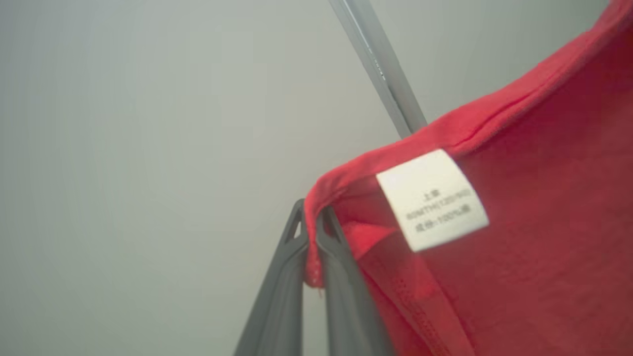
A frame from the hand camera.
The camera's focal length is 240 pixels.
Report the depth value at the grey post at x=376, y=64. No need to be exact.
The grey post at x=376, y=64 sits about 20 inches away.
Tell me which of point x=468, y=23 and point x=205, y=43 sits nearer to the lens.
Looks like point x=205, y=43.
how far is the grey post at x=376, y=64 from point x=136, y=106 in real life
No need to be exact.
18 inches
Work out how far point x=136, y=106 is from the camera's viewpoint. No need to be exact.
About 15 inches from the camera.
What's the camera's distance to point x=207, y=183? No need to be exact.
Point x=207, y=183 sits about 17 inches away.
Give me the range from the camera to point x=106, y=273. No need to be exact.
The camera is 16 inches from point x=106, y=273.
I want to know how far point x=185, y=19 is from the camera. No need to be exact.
Maybe 15 inches.
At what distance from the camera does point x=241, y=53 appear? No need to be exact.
17 inches or so.
